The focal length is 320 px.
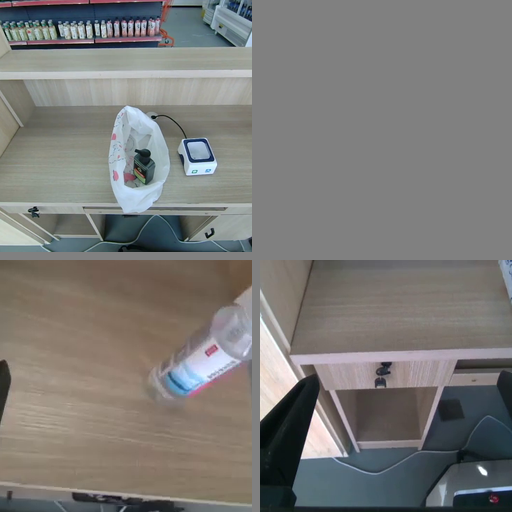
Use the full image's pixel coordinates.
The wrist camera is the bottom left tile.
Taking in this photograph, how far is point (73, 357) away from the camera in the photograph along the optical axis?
1.410 ft

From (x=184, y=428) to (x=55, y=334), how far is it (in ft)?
0.744

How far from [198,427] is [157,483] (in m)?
0.109

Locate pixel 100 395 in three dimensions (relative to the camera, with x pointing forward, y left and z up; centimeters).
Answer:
(42.4, 3.6, -1.3)

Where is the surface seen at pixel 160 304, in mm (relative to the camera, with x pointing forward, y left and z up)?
(535, -58, 136)

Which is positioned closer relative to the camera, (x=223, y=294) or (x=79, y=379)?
(x=79, y=379)

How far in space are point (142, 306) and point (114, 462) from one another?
26.0 centimetres

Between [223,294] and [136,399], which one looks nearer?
[136,399]

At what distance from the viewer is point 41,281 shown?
45.6 cm

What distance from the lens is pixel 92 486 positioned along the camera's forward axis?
37.6 cm

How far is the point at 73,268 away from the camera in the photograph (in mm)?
493

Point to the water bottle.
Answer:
(218, 348)

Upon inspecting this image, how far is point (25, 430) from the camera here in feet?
1.201

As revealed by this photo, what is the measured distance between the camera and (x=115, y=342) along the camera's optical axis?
1.537 ft

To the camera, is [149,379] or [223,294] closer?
[149,379]

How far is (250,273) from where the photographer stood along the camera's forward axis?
550 millimetres

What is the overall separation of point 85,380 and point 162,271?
273 millimetres

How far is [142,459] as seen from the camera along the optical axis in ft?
1.365
